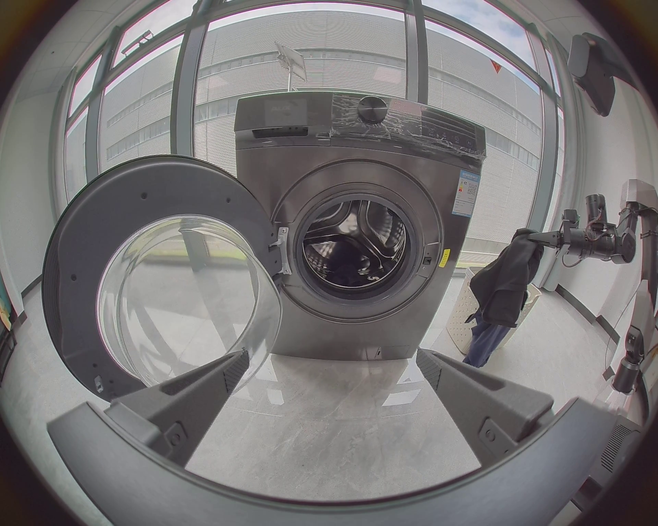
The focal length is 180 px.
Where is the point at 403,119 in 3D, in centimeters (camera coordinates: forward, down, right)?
(28.9, -29.5, 15.5)

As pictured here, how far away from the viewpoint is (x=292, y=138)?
32.0 cm

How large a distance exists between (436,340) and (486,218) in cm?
118.1

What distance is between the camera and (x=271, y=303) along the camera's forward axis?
1.013 feet

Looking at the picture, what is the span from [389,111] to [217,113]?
1.24m

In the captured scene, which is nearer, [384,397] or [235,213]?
[235,213]

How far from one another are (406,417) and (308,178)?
77.8 cm

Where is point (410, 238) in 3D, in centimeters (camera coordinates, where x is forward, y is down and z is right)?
(41.9, -6.0, 20.4)

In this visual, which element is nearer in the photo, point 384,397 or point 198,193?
point 198,193

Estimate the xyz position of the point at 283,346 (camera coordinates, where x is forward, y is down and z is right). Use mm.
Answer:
(623, 316, -170)

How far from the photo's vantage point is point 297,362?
64.8cm

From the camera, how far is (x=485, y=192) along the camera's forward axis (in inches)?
42.37

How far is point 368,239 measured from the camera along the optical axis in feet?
2.41

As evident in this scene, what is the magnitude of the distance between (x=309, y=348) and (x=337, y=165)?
60.2cm

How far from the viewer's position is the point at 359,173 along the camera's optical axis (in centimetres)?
35.8

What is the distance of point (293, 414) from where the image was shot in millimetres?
464

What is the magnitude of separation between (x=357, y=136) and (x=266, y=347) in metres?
0.45

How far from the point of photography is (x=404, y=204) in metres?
0.39

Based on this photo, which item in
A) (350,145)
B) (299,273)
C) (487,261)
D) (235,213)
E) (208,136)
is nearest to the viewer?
(235,213)

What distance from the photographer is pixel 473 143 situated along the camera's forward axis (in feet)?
0.95

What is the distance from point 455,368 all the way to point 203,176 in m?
0.33

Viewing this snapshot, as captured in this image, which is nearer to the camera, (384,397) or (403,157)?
(403,157)

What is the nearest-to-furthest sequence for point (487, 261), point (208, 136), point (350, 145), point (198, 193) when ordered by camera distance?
1. point (198, 193)
2. point (350, 145)
3. point (208, 136)
4. point (487, 261)
